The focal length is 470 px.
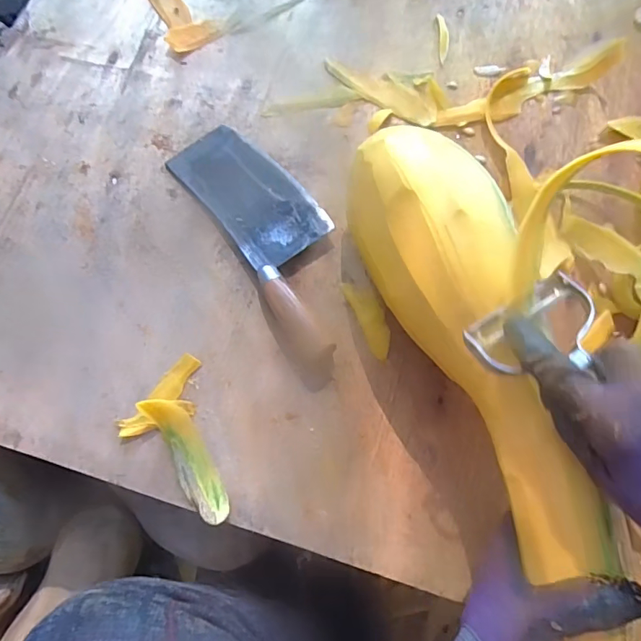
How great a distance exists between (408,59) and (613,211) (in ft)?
0.880

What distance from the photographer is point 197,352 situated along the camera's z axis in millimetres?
429

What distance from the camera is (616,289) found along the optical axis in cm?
42.5

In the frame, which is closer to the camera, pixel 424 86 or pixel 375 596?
pixel 424 86

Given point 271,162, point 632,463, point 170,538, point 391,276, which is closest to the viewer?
point 632,463

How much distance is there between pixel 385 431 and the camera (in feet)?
1.332

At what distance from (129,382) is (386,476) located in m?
0.241

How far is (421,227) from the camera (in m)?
0.337

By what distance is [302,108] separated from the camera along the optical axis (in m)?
0.502

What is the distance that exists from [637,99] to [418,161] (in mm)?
313

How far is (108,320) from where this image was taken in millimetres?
439

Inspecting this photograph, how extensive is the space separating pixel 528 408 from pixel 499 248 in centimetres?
11.0

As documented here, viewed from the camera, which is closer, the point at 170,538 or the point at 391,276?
the point at 391,276

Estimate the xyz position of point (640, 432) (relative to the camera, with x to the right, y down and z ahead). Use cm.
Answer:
(16.1, 5.6, 23.6)

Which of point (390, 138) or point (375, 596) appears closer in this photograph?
point (390, 138)

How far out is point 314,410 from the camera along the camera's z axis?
411 millimetres

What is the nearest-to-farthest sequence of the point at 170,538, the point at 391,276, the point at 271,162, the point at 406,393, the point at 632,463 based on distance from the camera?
1. the point at 632,463
2. the point at 391,276
3. the point at 406,393
4. the point at 271,162
5. the point at 170,538

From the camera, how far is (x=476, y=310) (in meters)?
0.322

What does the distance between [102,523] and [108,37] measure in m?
0.562

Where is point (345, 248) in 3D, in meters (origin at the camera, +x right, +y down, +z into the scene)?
(0.024, -0.070, 0.456)

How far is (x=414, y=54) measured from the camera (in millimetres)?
519

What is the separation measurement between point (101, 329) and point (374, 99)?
1.191ft

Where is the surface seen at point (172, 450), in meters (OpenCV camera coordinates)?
(-0.126, 0.111, 0.401)
